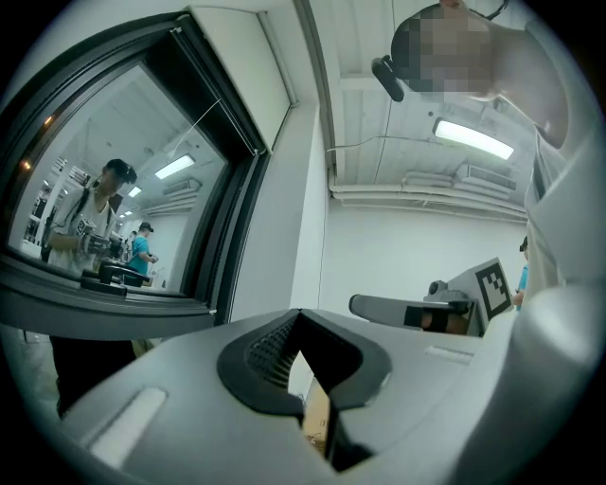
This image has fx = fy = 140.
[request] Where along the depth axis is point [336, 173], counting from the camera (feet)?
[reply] 5.7ft from the camera.
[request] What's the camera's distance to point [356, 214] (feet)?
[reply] The camera is 6.8ft from point [356, 214].
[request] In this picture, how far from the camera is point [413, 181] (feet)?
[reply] Estimated at 5.0ft.
